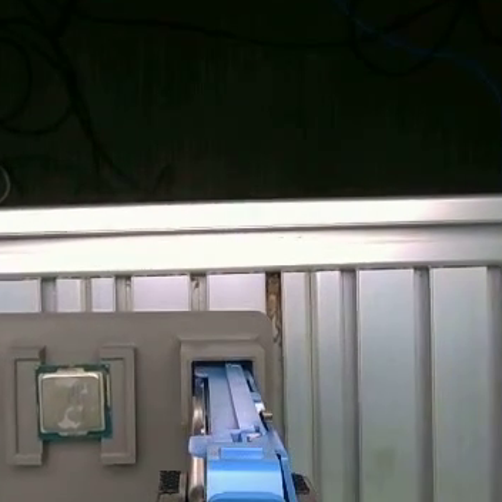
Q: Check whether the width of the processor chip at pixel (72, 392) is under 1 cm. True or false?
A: False
